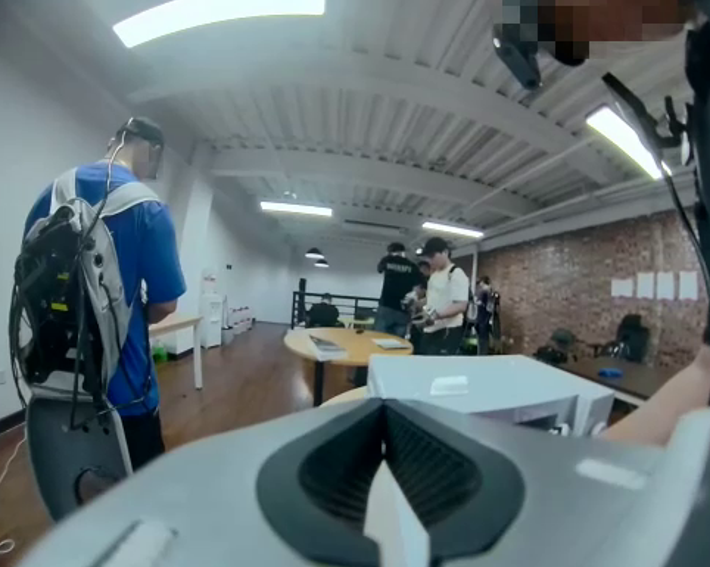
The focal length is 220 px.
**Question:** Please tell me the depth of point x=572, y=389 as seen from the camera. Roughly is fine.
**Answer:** 27 cm

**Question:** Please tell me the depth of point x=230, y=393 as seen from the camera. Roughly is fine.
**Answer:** 204 cm

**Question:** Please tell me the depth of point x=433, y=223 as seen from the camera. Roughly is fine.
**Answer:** 360 cm

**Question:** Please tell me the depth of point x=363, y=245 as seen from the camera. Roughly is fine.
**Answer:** 531 cm

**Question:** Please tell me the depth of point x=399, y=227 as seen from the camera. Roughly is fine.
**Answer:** 479 cm

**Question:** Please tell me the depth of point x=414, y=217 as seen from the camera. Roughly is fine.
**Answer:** 468 cm

